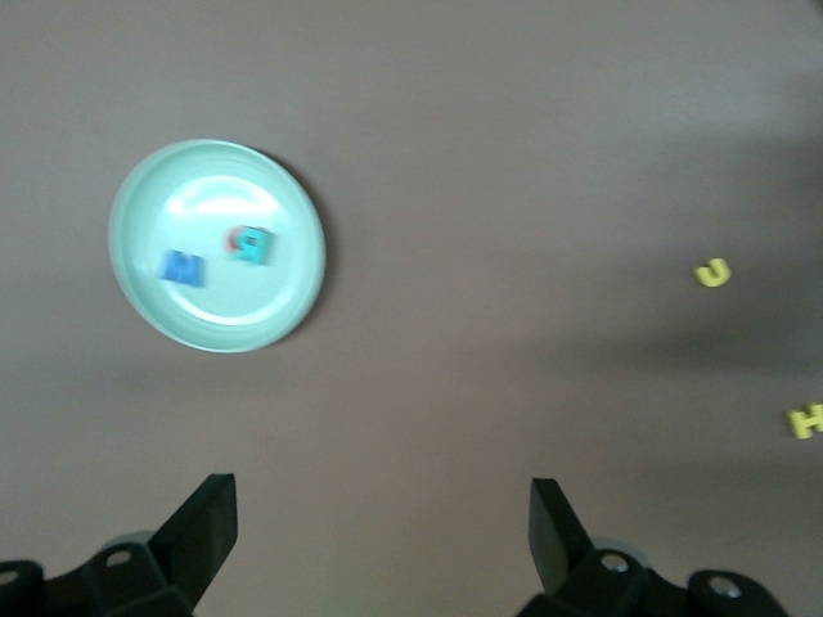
The gripper must shift which way to line up with the mint plate located at 291,211, left or right? left
wrist camera vertical offset from the tool axis to the mint plate located at 291,211
Use cm. Leave out the unit. Use signs: + is up. 13.2
Range to the mint plate located at 291,211? Use cm. Leave out the unit. 47.2
